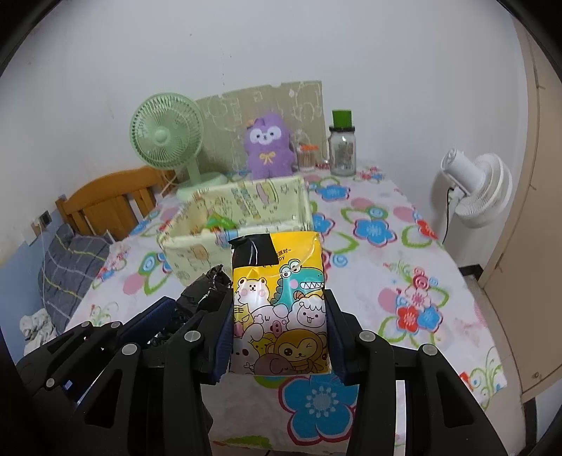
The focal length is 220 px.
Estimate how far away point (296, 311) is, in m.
0.094
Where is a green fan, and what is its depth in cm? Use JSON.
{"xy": [167, 125], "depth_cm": 41.8}
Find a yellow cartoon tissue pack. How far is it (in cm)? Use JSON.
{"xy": [280, 307], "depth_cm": 9.7}
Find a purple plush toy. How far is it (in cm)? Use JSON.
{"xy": [266, 140], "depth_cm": 56.1}
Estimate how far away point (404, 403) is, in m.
0.141
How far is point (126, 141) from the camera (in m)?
0.637
